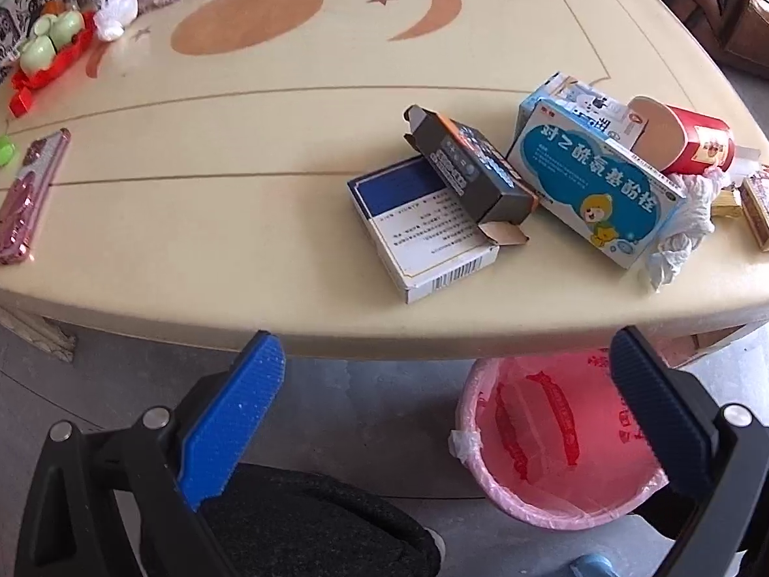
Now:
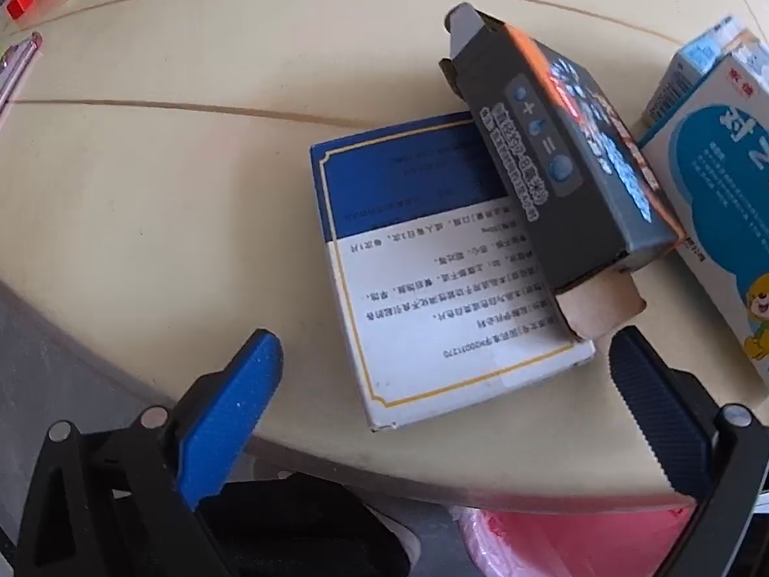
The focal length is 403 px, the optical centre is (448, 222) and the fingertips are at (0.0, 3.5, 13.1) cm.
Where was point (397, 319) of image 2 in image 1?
[408, 242]
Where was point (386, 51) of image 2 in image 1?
[369, 132]
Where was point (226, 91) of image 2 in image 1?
[271, 163]
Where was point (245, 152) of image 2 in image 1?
[298, 194]
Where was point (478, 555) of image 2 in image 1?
[491, 487]
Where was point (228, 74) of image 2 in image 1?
[270, 154]
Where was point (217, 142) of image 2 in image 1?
[275, 192]
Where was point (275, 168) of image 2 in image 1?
[321, 199]
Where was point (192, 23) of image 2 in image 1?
[226, 122]
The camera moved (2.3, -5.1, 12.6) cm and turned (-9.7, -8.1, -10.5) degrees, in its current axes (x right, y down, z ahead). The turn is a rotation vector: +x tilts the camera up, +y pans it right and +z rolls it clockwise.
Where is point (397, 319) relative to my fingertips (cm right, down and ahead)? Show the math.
Match in image 1: (408, 242)
Lens distortion: small
With the camera's turn undone = (408, 242) rotated by (9.7, 8.1, 10.5) degrees = (468, 171)
Disparity in y = 171 - 319 = -148 px
Pixels from centre = 171 - 222 = -51 px
Depth = (focal length × move down - pixels from centre × move ahead) / disparity = (403 × (-5.1) - (-51) × 12.6) / (-148) = (-2055.3 - (-642.6)) / (-148) = -1412.7 / (-148) = 9.5 cm
Right of the camera = (x - centre x) × depth / focal length = (397 - 448) × 9.5 / 403 = -1.2 cm
Down from the camera = (y - centre y) × depth / focal length = (319 - 222) × 9.5 / 403 = 2.3 cm
Offset = (right, down, depth) - fingertips = (-1.2, 2.3, 9.5) - (0.0, 3.5, 13.1) = (-1.2, -1.2, -3.6) cm
Between the fingers? no
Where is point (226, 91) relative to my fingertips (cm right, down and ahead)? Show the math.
Match in image 1: (271, 163)
Lens distortion: too large to triangulate
Depth by eye ≈ 15.5 cm
Right of the camera ≈ -10.1 cm
Down from the camera ≈ -5.9 cm
Offset = (right, down, depth) - fingertips = (-10.1, -5.9, 15.5) - (0.0, 3.5, 13.1) = (-10.1, -9.4, 2.4) cm
Between the fingers? no
